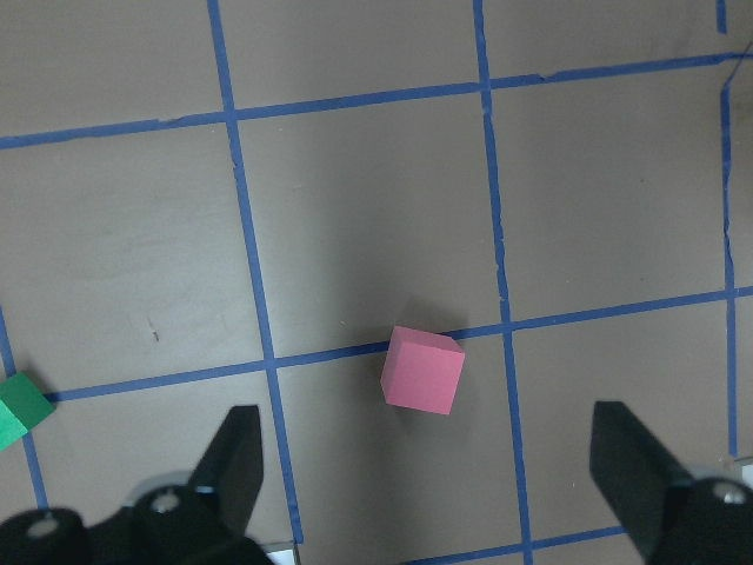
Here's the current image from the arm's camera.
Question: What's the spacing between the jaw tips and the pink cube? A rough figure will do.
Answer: 33 centimeters

